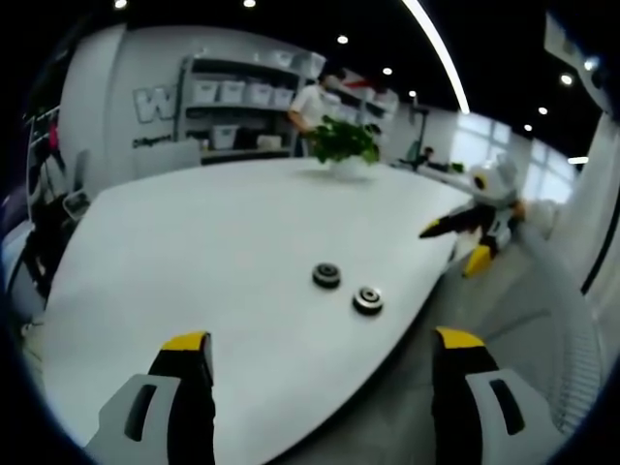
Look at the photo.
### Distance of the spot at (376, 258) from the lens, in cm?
39.1 cm

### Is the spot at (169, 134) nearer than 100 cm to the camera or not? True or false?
false

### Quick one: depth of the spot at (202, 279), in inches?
10.9 in

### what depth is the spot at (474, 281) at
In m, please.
0.241 m

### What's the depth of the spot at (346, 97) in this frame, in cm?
297.3 cm

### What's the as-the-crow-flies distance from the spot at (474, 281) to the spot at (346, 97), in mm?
3720 mm

